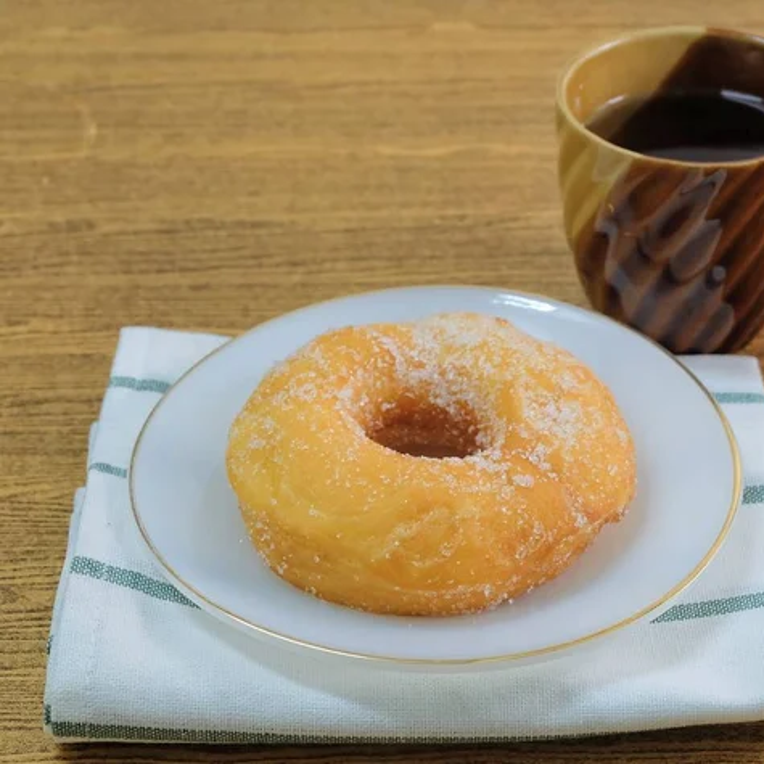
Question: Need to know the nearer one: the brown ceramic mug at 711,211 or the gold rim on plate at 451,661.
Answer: the gold rim on plate

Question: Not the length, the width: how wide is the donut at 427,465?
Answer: 105 mm

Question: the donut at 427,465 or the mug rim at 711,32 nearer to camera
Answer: the donut

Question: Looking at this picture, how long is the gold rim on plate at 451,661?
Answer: 151 mm

